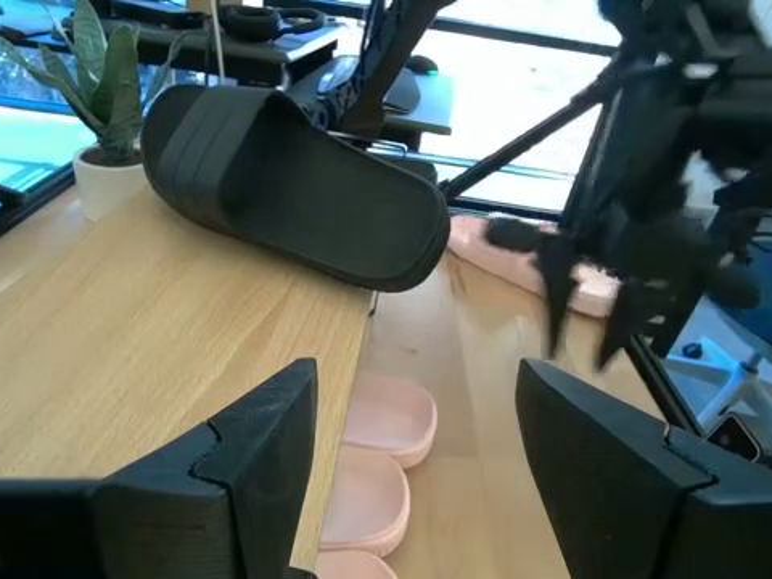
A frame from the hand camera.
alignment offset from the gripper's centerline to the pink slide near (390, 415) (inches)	0.4 to the right, then 7.3 down
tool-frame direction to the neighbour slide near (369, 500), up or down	down
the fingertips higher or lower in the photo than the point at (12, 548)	higher
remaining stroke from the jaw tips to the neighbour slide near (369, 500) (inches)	7.4
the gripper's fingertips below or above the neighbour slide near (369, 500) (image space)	above
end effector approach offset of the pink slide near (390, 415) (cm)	27.6
